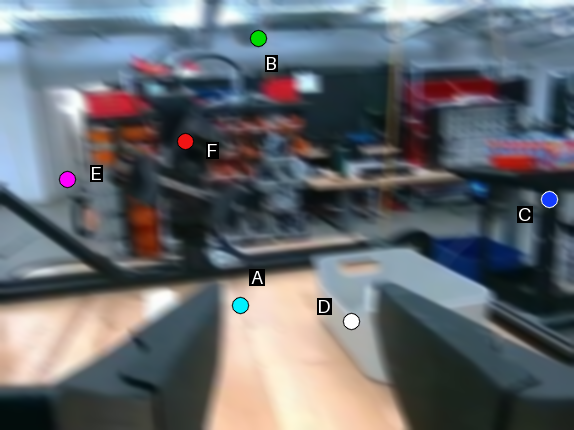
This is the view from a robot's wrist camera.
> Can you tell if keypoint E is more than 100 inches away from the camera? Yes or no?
Yes.
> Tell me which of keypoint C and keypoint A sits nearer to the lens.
Keypoint A.
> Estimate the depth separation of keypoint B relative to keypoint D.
173.0 inches.
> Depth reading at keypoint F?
22.2 inches.
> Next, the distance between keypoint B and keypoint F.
185.6 inches.
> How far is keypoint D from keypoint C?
84.7 inches.
